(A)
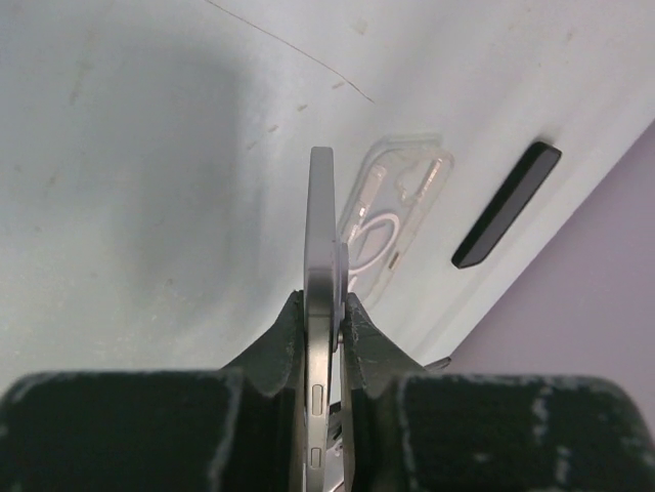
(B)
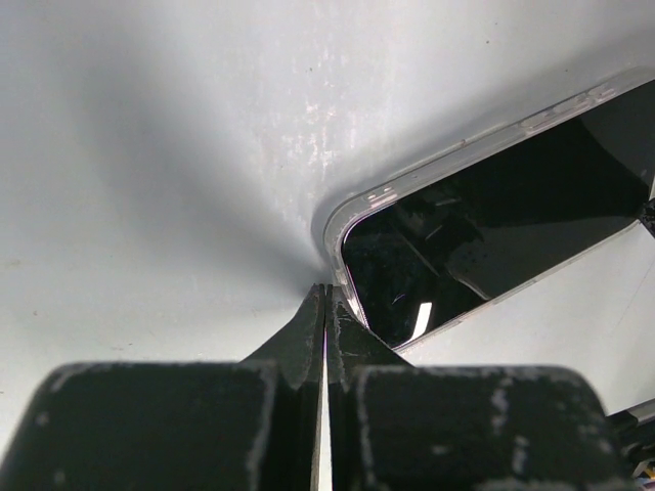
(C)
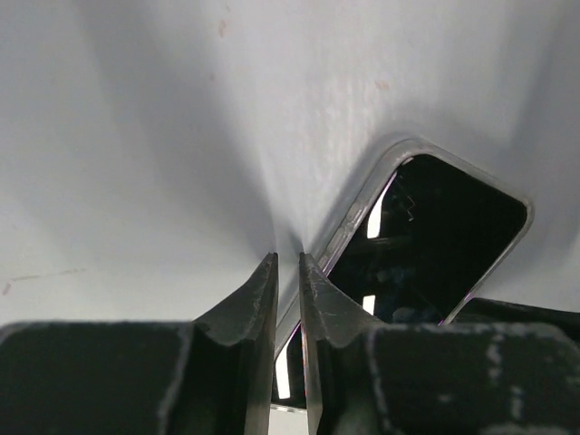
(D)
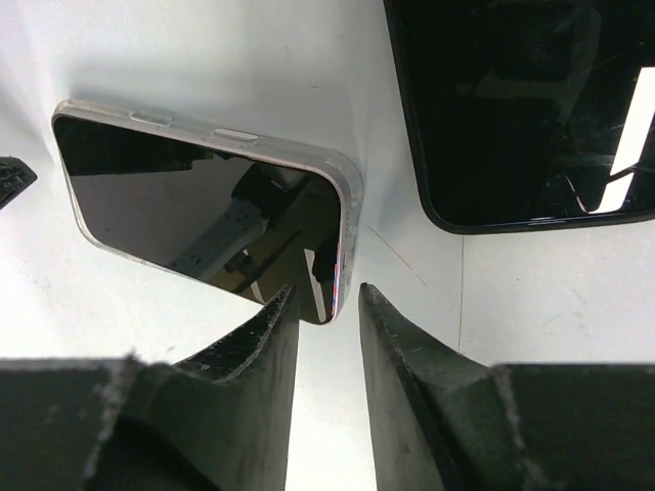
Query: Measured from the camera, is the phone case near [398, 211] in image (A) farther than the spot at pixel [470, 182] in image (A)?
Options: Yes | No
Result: No
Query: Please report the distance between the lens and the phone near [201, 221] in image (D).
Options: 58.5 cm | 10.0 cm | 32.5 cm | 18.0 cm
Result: 18.0 cm
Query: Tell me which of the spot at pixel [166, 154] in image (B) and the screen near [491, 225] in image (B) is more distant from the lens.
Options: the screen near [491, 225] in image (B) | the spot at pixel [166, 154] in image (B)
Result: the screen near [491, 225] in image (B)
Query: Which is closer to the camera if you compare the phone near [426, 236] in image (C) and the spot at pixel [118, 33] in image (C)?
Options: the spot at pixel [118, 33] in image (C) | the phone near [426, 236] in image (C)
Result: the spot at pixel [118, 33] in image (C)
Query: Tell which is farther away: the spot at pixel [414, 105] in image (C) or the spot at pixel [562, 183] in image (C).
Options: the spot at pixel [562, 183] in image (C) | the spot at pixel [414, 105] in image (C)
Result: the spot at pixel [562, 183] in image (C)
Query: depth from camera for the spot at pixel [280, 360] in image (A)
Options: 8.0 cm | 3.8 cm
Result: 8.0 cm
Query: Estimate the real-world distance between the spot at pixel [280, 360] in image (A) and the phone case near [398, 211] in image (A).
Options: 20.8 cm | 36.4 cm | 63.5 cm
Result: 20.8 cm
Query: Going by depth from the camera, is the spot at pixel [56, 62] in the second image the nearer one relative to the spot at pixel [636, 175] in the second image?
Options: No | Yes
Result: Yes
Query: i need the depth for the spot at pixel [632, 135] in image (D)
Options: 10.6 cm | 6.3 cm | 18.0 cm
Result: 10.6 cm
